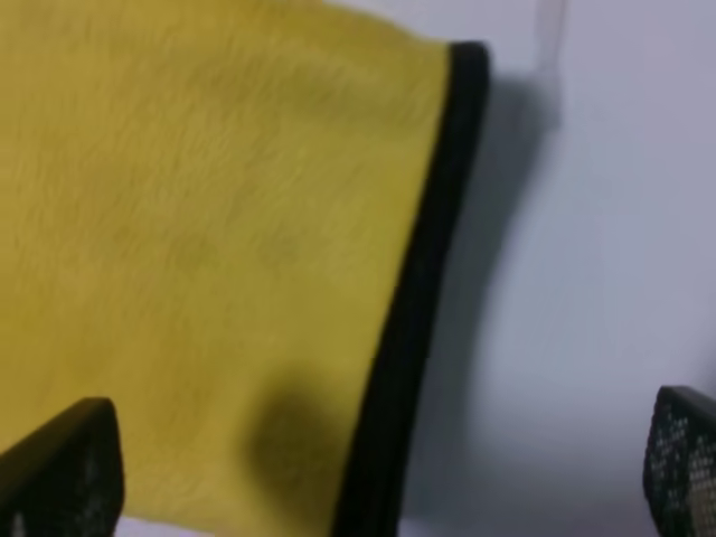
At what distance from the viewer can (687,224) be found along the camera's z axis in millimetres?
178

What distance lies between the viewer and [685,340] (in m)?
0.182

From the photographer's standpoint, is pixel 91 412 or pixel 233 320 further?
pixel 233 320

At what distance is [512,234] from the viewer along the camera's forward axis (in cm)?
18.1

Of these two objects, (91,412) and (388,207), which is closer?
(91,412)

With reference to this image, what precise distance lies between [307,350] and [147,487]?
2.07 inches

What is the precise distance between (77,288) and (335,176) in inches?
2.92

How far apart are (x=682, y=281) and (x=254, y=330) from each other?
11.2cm

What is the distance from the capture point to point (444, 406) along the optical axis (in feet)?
0.621

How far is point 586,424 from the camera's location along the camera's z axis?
0.615 feet

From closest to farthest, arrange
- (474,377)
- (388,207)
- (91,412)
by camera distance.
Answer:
(91,412) < (388,207) < (474,377)

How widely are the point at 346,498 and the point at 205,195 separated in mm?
81

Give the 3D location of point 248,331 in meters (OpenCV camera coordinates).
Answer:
(-0.028, 0.016, 0.170)

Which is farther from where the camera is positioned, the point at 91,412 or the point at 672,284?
the point at 672,284

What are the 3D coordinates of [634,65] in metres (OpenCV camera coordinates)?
(0.069, -0.051, 0.173)

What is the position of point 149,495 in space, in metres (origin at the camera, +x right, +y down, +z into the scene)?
(-0.052, 0.056, 0.170)

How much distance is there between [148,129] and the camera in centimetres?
16.3

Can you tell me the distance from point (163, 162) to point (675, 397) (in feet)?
0.399

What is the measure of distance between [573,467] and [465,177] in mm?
93

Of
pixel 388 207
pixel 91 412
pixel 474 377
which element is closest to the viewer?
pixel 91 412

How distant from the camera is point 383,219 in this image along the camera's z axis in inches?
6.05

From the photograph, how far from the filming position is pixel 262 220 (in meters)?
0.165

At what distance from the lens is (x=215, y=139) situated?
161mm
